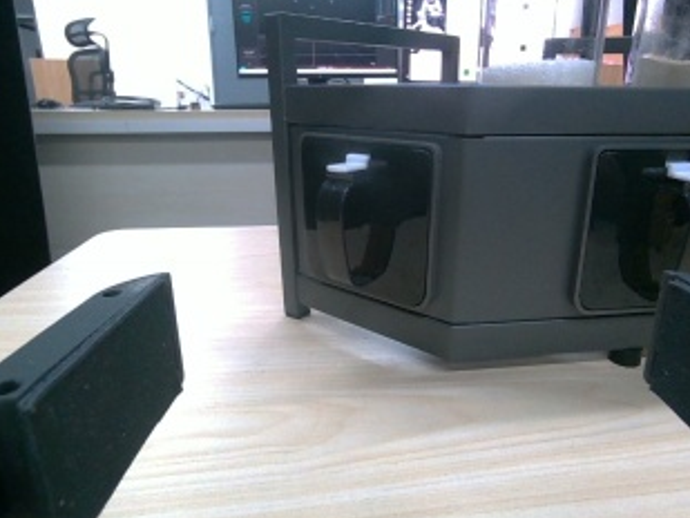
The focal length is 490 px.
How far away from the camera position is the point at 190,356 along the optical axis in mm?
307

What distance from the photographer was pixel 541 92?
0.233m

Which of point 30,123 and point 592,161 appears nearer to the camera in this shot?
point 592,161

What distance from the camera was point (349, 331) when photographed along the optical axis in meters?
0.344

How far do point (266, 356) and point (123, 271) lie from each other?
24.0 cm

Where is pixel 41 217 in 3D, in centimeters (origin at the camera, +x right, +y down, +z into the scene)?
(-78.7, -10.7, 128.5)

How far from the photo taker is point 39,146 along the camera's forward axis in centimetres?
147.7

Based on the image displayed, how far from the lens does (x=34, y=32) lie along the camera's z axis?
2.876m

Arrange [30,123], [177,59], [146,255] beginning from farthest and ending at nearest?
[177,59] > [30,123] > [146,255]

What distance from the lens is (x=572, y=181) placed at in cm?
25.0

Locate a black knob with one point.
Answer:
(360,217)

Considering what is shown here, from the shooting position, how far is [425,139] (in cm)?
25.0

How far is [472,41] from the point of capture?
1807 mm

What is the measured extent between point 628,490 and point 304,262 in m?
0.222

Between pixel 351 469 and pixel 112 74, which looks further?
pixel 112 74

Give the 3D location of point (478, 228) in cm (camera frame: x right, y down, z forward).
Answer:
(7.0, -1.6, 25.1)

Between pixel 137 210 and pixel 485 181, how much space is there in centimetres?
153.4

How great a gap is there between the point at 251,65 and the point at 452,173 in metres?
1.756
